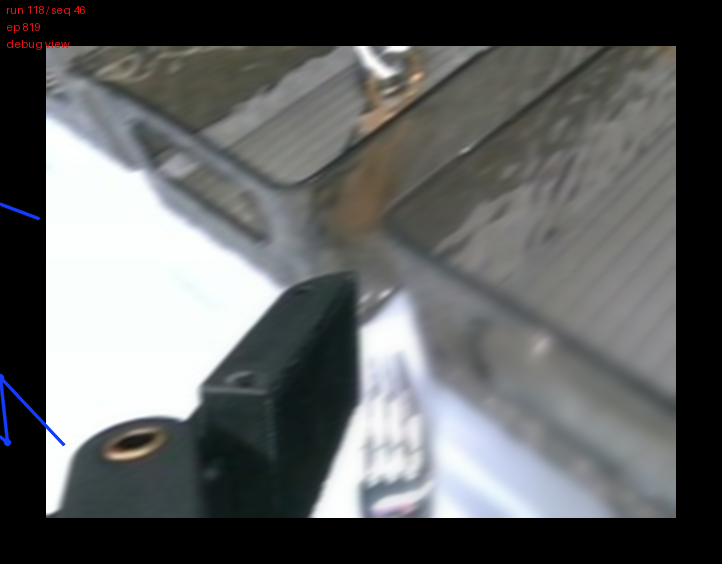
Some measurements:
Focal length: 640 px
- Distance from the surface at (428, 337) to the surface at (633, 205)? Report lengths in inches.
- They're about 4.9 in apart.
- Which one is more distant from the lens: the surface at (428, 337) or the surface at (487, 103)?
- The more distant is the surface at (487, 103).
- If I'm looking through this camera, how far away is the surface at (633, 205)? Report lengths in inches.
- Estimated at 10.5 in.
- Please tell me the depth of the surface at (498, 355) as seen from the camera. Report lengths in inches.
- 7.0 in from the camera.
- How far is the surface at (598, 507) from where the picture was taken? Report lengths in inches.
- 7.5 in.
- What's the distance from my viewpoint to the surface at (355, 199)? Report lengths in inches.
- Estimated at 8.7 in.
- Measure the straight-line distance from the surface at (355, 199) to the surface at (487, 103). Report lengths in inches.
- Somewhere around 2.8 in.
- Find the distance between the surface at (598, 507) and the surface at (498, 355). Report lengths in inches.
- I get 2.5 in.
